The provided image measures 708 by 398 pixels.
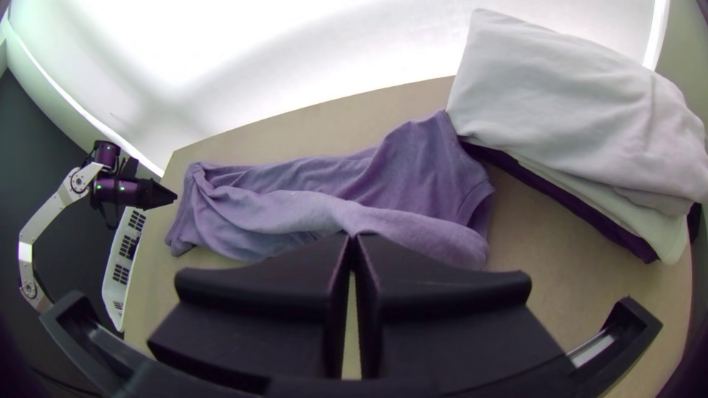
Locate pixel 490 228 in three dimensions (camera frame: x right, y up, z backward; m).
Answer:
(0.147, -0.065, -0.242)

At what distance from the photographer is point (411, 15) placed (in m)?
0.353

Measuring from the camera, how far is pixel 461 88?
23.2 cm

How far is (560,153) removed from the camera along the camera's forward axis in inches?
6.43

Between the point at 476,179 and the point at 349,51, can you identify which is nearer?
the point at 476,179

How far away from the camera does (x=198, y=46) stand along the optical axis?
418 mm

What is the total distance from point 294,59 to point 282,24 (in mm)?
80

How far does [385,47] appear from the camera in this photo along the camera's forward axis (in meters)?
0.414

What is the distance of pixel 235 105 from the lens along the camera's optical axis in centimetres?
57.0

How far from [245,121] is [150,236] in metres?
0.439

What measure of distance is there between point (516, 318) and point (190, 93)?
2.355 feet

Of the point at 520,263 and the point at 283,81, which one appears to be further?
the point at 283,81

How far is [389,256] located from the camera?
0.210 ft

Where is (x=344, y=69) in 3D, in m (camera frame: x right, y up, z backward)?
(-0.020, 0.192, -0.464)

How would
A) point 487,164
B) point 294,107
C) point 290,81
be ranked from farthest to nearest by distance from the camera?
point 294,107
point 290,81
point 487,164

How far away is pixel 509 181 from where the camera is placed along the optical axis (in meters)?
0.257

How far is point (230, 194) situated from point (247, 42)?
292 millimetres

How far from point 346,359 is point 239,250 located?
0.220 meters

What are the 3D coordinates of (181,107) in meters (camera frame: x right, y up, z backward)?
(-0.489, 0.174, -0.581)

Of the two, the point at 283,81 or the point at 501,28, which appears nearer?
the point at 501,28

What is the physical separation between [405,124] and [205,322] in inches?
10.78

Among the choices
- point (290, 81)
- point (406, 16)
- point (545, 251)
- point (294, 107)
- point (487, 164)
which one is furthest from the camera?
point (294, 107)

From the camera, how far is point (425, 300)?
36mm
